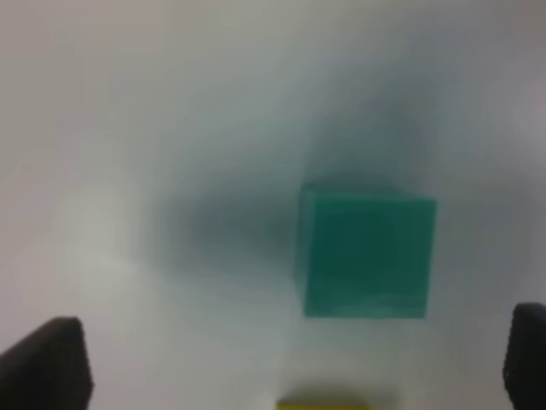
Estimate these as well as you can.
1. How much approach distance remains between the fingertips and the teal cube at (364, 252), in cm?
Still 4.5 centimetres.
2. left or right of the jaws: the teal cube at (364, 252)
Right.
